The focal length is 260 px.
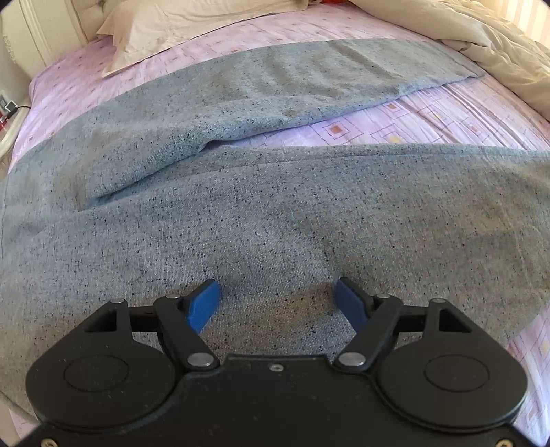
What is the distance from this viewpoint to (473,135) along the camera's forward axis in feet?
0.684

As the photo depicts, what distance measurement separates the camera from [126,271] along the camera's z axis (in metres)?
0.143

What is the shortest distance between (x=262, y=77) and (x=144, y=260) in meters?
0.217

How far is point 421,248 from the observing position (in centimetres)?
14.2

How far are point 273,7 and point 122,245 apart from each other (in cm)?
66.8

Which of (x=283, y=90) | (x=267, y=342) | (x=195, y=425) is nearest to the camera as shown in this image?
(x=195, y=425)

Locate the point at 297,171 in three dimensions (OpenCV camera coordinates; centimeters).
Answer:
(1.4, -3.6, 17.1)

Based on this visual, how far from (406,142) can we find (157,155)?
0.692 ft

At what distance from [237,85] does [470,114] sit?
28.7 centimetres

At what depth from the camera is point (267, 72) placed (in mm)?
250

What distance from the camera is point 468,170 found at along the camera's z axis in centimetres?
16.7

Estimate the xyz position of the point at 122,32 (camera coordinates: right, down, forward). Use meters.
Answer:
(-0.370, -0.460, 0.396)

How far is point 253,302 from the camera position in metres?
0.134

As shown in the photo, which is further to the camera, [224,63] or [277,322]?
[224,63]

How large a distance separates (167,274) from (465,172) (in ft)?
0.772

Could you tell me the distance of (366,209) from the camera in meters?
0.156

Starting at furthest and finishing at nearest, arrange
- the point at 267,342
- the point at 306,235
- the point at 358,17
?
1. the point at 358,17
2. the point at 306,235
3. the point at 267,342

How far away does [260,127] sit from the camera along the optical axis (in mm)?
199

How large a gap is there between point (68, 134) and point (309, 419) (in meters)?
0.347

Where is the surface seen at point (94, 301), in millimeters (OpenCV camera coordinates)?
(-120, 50, 131)

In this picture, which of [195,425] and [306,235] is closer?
[195,425]

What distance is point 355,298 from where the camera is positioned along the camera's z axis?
0.337ft
